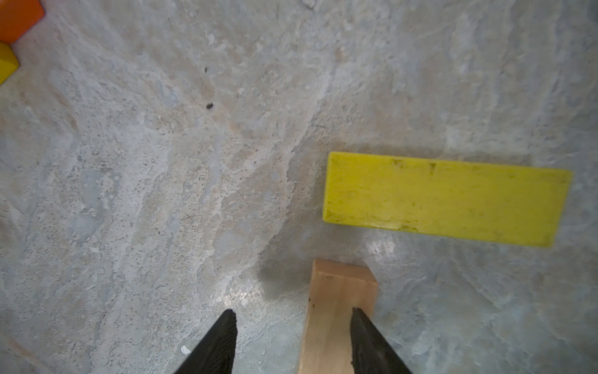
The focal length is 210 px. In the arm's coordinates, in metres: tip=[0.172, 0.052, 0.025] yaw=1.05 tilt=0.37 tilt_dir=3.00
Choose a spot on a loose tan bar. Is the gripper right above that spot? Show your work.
Loose tan bar: pixel (336, 291)
Where the gripper would land: (296, 291)
Error right in the image ≈ 0.020 m
Error up in the image ≈ 0.010 m
Image right, in the arm's axes = (cos(yaw), sin(yaw)) = (cos(1.05), sin(1.05)) = (0.498, 0.867)
Image up, in the arm's axes = (-sin(yaw), cos(yaw)) = (-0.867, 0.498)
Move = error right × image right + error up × image up = 0.020 × (0.498, 0.867) + 0.010 × (-0.867, 0.498) = (0.001, 0.022) m
Target = tip + move = (0.172, 0.052) + (0.001, 0.022) = (0.173, 0.074) m
Distance to move = √(0.001² + 0.022²) = 0.022 m
Lined up (within 0.02 m)? 0.022 ≥ 0.02, so no
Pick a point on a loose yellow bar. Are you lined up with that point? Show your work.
Loose yellow bar: pixel (447, 197)
Where the gripper would land: (296, 291)
Error right in the image ≈ 0.063 m
Error up in the image ≈ 0.052 m
Image right, in the arm's axes = (cos(yaw), sin(yaw)) = (cos(1.05), sin(1.05)) = (0.498, 0.867)
Image up, in the arm's axes = (-sin(yaw), cos(yaw)) = (-0.867, 0.498)
Move = error right × image right + error up × image up = 0.063 × (0.498, 0.867) + 0.052 × (-0.867, 0.498) = (-0.014, 0.081) m
Target = tip + move = (0.172, 0.052) + (-0.014, 0.081) = (0.158, 0.133) m
Distance to move = √((-0.014)² + 0.081²) = 0.082 m
Lined up (within 0.02 m)? 0.082 ≥ 0.02, so no
